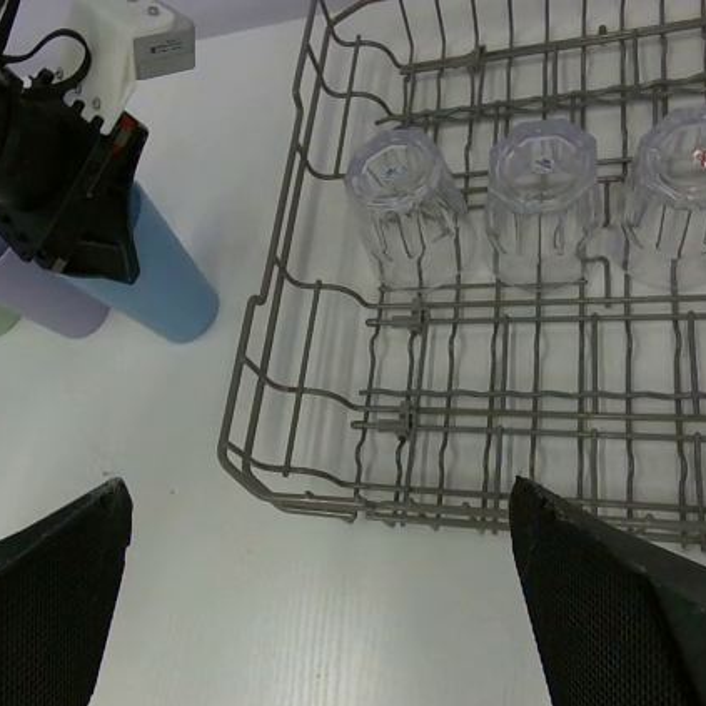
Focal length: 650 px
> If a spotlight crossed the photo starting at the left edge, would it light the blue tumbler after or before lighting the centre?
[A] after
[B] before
[B]
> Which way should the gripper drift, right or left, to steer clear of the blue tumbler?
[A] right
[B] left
[A]
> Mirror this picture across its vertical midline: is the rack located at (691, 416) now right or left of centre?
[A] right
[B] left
[B]
